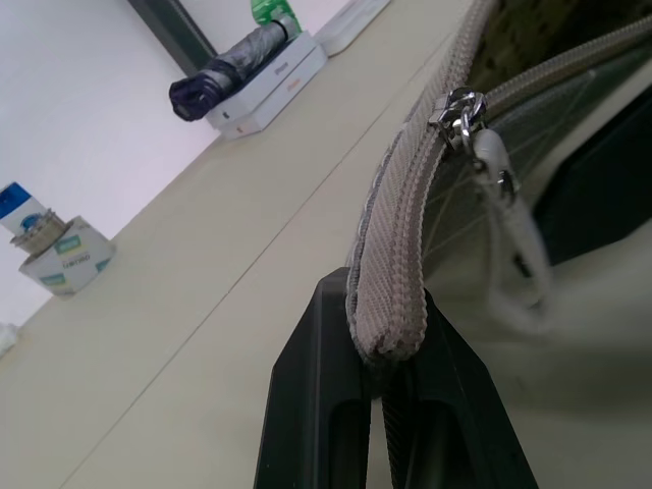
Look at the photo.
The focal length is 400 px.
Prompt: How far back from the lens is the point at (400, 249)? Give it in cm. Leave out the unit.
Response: 6.3

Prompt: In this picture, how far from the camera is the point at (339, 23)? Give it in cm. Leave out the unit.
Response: 57.3

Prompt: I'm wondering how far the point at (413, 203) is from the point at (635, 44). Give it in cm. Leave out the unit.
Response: 6.3

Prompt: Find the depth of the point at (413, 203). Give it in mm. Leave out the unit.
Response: 66

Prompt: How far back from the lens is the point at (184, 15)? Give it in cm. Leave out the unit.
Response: 78.9

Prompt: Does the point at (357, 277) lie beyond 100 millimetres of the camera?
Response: No

